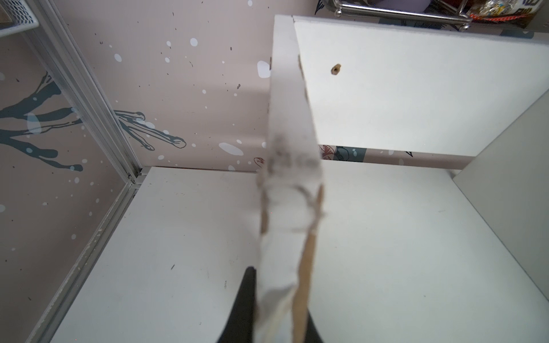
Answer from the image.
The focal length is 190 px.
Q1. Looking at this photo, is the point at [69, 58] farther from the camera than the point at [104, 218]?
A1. No.

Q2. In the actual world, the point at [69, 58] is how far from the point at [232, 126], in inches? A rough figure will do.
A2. 12

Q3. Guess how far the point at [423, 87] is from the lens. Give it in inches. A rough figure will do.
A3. 6

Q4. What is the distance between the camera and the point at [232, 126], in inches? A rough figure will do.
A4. 18

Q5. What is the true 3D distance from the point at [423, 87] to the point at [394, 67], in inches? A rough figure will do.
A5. 1

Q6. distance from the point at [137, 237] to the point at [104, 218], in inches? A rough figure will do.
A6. 6

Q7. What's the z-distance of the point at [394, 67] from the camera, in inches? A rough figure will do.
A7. 5

